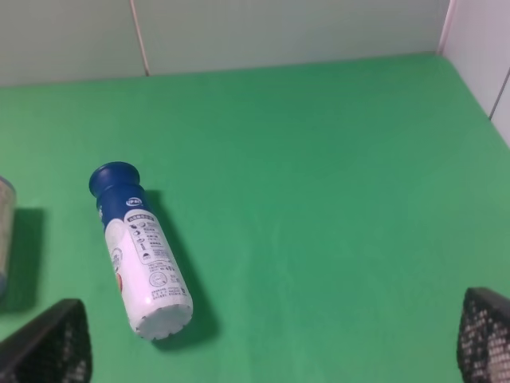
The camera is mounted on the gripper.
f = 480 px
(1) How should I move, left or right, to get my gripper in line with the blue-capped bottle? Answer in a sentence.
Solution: In this image, the blue-capped bottle sits on the gripper's left.
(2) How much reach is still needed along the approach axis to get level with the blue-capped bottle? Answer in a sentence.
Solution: Measured along the approach axis, the fingertips are short of the blue-capped bottle by 24.9 centimeters.
